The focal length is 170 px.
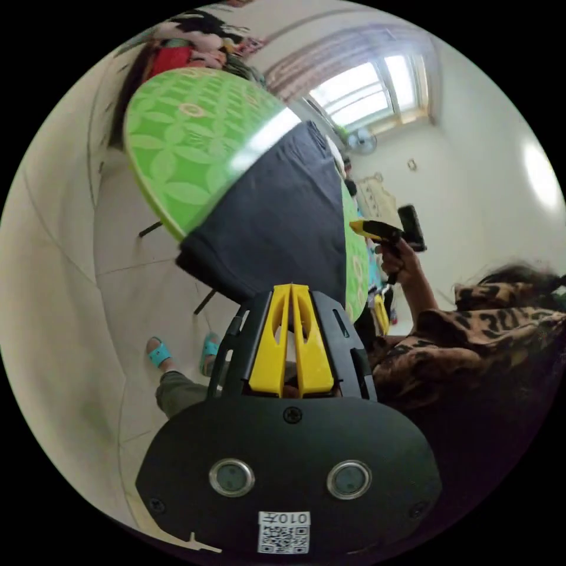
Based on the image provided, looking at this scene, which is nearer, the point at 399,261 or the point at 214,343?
the point at 399,261

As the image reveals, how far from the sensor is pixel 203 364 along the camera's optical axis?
0.865m

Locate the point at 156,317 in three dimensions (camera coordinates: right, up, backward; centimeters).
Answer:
(-67.5, -14.7, -71.3)

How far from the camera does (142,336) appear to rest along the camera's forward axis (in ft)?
2.059

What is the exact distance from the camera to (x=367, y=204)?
270.2 centimetres

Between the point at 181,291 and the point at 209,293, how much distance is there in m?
0.186

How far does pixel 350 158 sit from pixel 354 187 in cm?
132.4

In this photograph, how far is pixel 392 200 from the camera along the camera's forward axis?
2.418 meters

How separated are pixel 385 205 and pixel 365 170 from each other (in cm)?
80.6

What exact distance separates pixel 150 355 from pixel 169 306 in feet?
0.956

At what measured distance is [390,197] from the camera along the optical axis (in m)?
2.436

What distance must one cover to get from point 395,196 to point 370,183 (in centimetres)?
54.3

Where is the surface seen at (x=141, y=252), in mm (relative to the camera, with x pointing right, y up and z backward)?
(-789, 205, -695)

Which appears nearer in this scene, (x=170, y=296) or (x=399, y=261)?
(x=399, y=261)

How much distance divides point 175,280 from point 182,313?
19.8 cm

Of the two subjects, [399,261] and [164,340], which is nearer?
[399,261]

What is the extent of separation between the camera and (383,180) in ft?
7.869

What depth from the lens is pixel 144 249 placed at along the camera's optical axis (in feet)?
2.335

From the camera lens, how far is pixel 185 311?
867mm

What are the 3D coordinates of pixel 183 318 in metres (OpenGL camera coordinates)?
(-0.585, -0.165, -0.849)

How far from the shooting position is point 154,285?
736 millimetres
